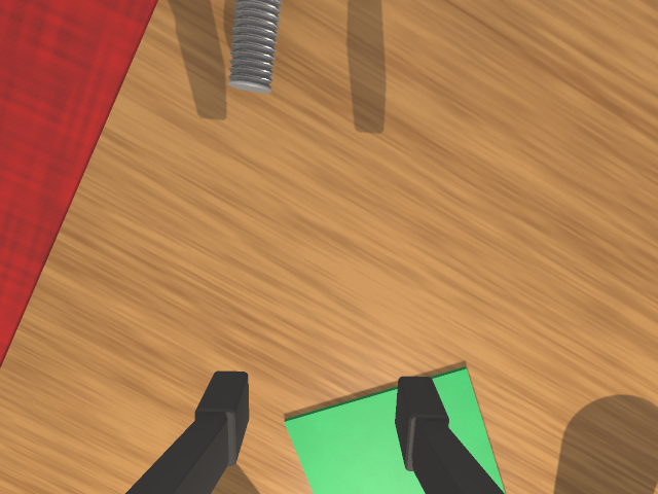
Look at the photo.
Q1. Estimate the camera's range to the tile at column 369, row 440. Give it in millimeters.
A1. Approximately 186 mm.

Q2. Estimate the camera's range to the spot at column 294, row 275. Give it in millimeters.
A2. Approximately 174 mm.

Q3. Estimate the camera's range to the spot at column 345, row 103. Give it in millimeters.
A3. Approximately 159 mm.

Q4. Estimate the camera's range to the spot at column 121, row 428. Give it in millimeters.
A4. Approximately 193 mm.

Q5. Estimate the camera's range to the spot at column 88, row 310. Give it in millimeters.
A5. Approximately 181 mm.

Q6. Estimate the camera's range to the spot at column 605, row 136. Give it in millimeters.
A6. Approximately 158 mm.

